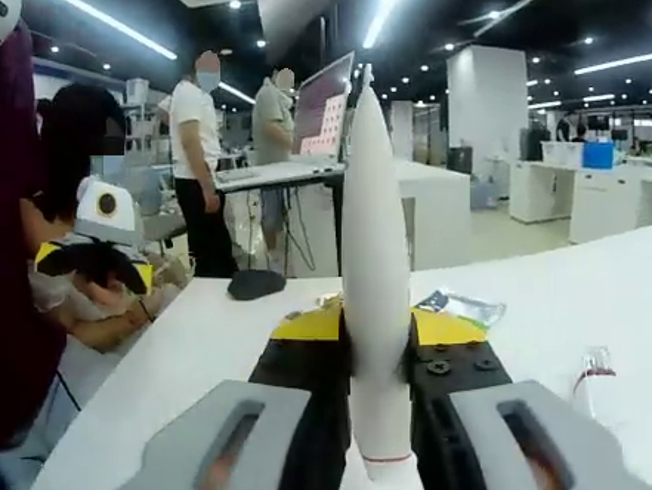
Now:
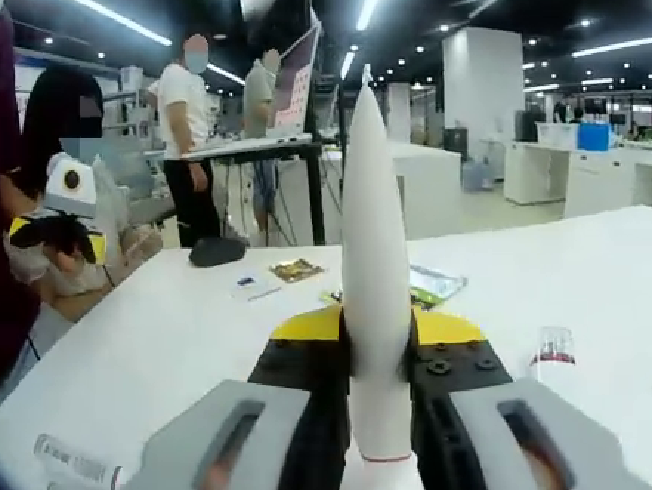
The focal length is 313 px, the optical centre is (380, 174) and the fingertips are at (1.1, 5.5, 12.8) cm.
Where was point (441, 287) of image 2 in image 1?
[484, 315]
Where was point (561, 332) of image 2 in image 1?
[596, 350]
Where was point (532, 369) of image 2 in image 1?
[578, 383]
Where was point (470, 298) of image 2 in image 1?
[508, 324]
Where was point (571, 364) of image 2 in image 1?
[612, 376]
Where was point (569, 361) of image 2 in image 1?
[610, 374]
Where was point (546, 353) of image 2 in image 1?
[589, 369]
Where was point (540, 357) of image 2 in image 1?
[586, 373]
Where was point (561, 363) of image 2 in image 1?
[602, 376]
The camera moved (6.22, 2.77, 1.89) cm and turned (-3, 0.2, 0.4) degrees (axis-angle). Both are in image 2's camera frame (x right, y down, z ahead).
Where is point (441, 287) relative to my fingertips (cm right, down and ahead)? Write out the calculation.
In image 1: (484, 315)
Lens distortion: too large to triangulate
Depth ≈ 36.6 cm
Right of the camera ≈ 7.6 cm
Down from the camera ≈ 14.1 cm
Offset = (right, down, depth) - fingertips = (7.6, 14.1, 36.6) - (1.1, 5.5, 12.8) = (6.5, 8.6, 23.8) cm
Would the fingertips close on that exact spot? no
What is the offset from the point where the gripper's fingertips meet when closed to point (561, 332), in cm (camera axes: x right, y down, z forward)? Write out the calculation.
In image 1: (596, 350)
Lens distortion: too large to triangulate
Depth ≈ 20.4 cm
Right of the camera ≈ 15.0 cm
Down from the camera ≈ 13.1 cm
Offset = (right, down, depth) - fingertips = (15.0, 13.1, 20.4) - (1.1, 5.5, 12.8) = (13.9, 7.6, 7.6) cm
Would the fingertips close on that exact spot? no
